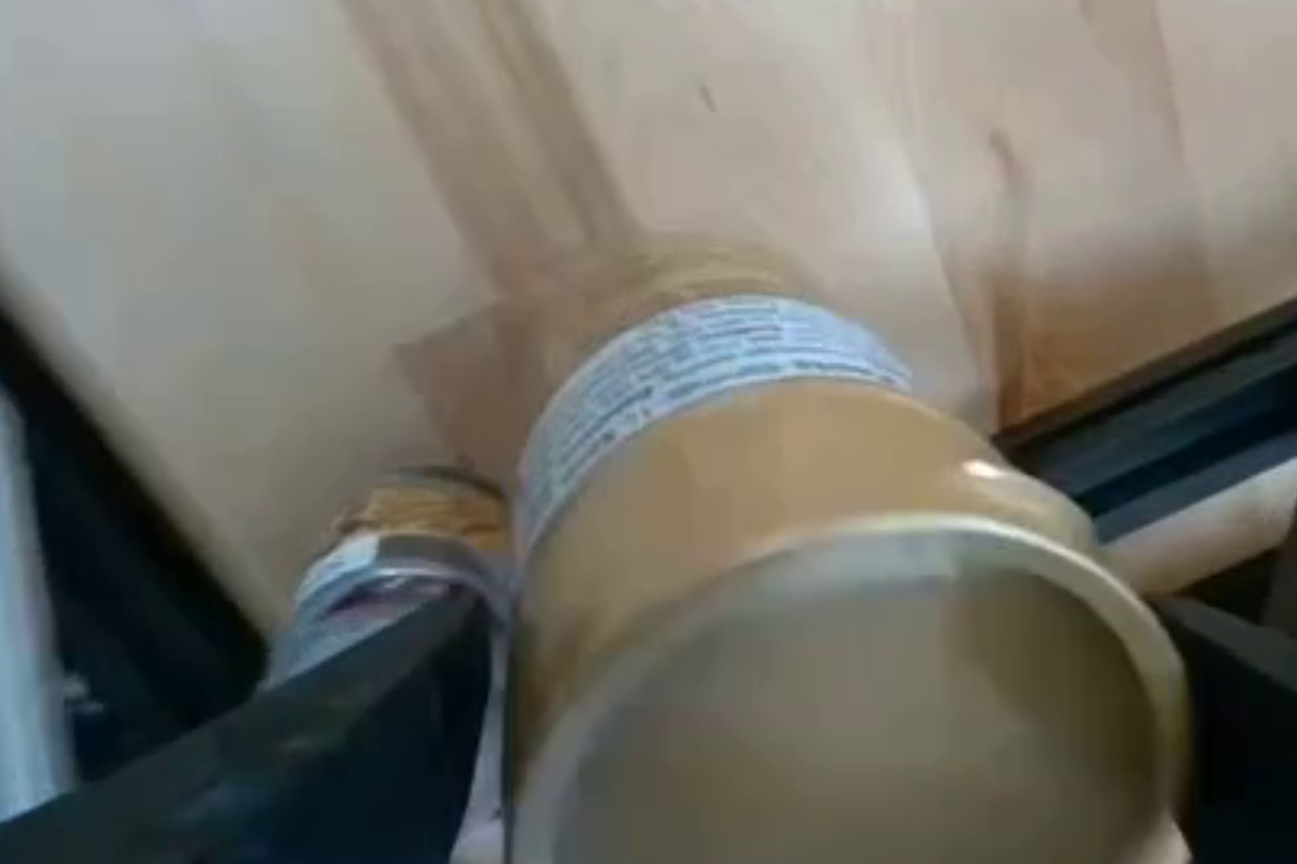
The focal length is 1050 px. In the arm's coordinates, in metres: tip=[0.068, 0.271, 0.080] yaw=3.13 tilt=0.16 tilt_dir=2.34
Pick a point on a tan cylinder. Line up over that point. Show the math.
Tan cylinder: at (813, 682)
Spot straight below the gripper: (827, 634)
Error right in the picture ≈ -0.006 m
Error up in the picture ≈ 0.015 m (measured parallel to the ground, though from here the point appears below the landing spot)
Picture right, in the arm's axes = (cos(yaw), sin(yaw)) = (cos(3.13), sin(3.13)) = (-1.000, 0.012)
Picture up, in the arm's axes = (-sin(yaw), cos(yaw)) = (-0.012, -1.000)
Move = error right · picture right + error up · picture up = -0.006 · (-1.000, 0.012) + 0.015 · (-0.012, -1.000) = (0.006, -0.015) m
Goal = tip + move = (0.068, 0.271) + (0.006, -0.015) = (0.074, 0.256) m
Length of the move = √(0.006² + (-0.015)²) = 0.016 m
Already lined up (within 0.02 m)? 0.016 < 0.02, so yes
